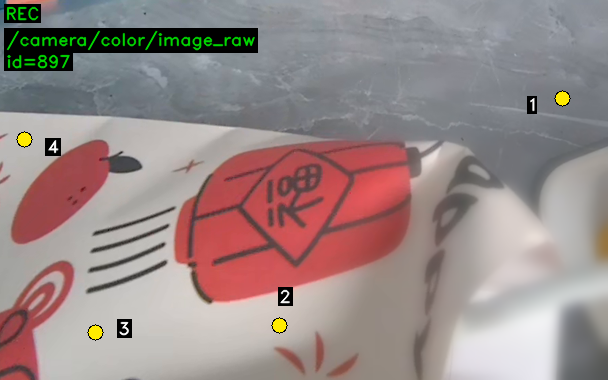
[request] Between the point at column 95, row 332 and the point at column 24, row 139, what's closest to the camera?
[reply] The point at column 95, row 332
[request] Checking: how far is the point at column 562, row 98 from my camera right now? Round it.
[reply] Around 0.34 m
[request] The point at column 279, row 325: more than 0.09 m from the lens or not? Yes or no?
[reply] Yes
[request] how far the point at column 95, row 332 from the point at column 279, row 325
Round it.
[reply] Around 0.07 m
